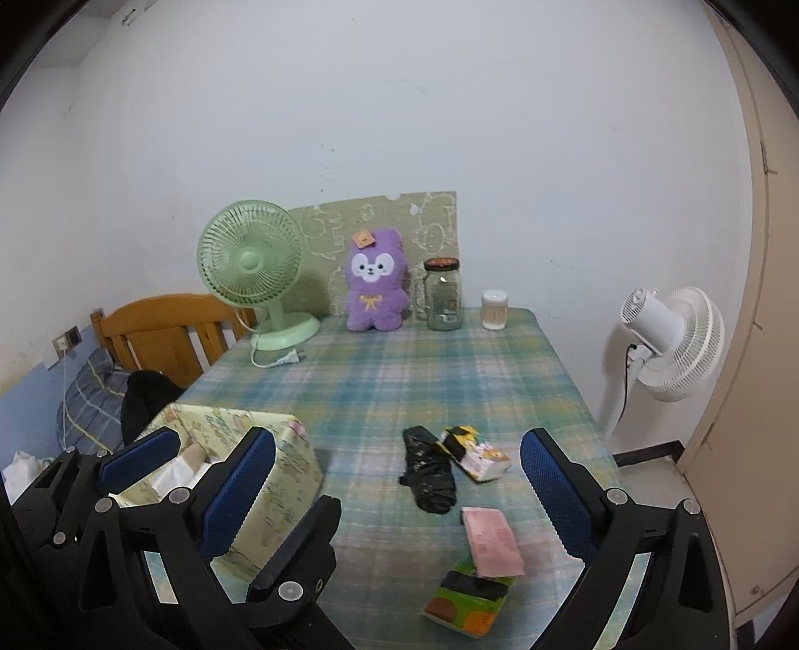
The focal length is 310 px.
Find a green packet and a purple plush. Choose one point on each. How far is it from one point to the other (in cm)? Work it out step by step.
Green packet: pixel (467, 603), depth: about 16.7 cm
Purple plush: pixel (373, 269), depth: about 63.3 cm
Gap across the image: about 36.7 cm
Depth gap = 63.3 - 16.7 = 46.6 cm
Straight-line distance = sqrt(gap across the image^2 + depth gap^2) = sqrt(36.7^2 + 46.6^2) = 59.3 cm
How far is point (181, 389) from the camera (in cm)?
89.9
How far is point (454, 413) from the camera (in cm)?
41.1
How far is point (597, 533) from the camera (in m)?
0.06
